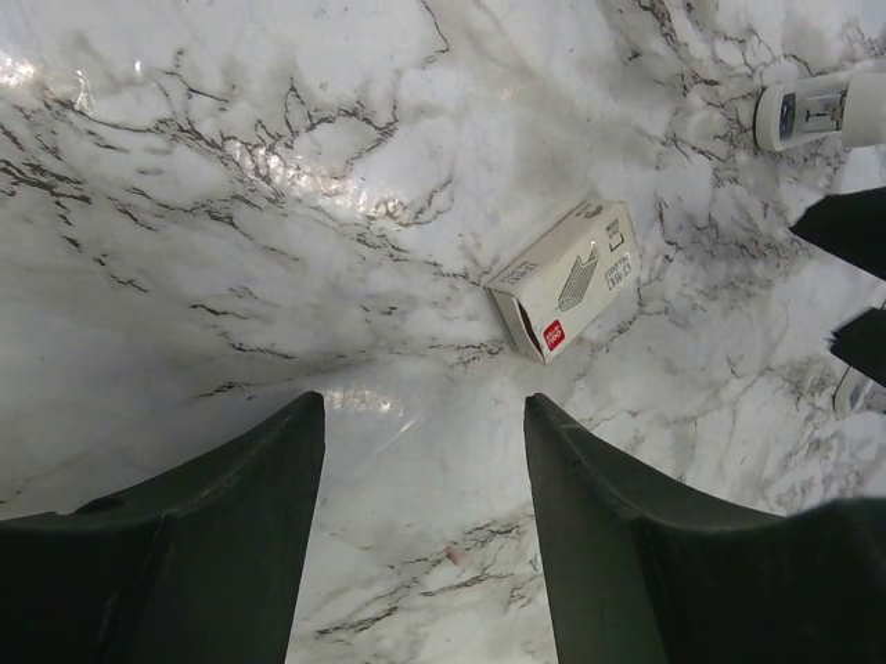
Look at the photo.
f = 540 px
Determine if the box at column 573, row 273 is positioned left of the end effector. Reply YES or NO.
NO
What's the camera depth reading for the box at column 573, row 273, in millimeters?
180mm
